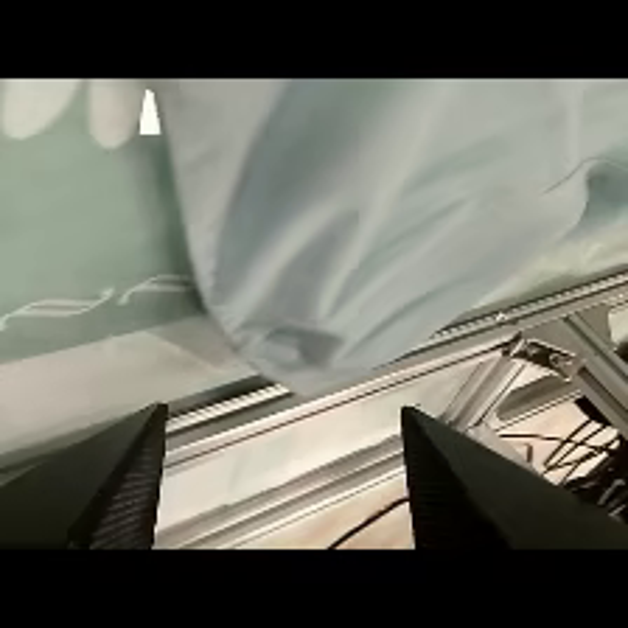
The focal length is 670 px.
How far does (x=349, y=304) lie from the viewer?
0.26 metres

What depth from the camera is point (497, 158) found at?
24.6cm

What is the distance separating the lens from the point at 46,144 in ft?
0.49

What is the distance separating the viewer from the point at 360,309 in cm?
26.3

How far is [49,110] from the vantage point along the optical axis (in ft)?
0.47

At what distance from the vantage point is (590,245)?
35.8cm

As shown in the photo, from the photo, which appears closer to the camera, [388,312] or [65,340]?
[65,340]

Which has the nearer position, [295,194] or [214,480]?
[295,194]

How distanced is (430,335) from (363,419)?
88mm

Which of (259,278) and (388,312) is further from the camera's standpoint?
(388,312)

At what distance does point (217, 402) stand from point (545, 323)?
0.20 meters

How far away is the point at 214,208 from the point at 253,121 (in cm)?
2.8

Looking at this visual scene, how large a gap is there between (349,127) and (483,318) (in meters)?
0.18

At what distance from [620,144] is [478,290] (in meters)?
0.09

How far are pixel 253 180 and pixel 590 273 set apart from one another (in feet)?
0.89

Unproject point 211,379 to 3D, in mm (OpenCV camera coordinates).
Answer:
(-32, 21, 263)

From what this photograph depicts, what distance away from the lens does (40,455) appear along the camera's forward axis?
241 mm

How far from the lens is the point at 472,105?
0.21 meters

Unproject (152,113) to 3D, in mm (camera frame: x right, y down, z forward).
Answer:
(-33, -50, 159)

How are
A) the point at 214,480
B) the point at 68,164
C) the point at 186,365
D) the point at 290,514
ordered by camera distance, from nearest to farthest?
the point at 68,164 → the point at 186,365 → the point at 214,480 → the point at 290,514

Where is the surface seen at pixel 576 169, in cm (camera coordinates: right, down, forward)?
(11.7, -6.5, 27.9)

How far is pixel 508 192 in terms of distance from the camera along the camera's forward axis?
0.880 feet

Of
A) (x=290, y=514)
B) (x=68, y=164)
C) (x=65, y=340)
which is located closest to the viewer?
(x=68, y=164)
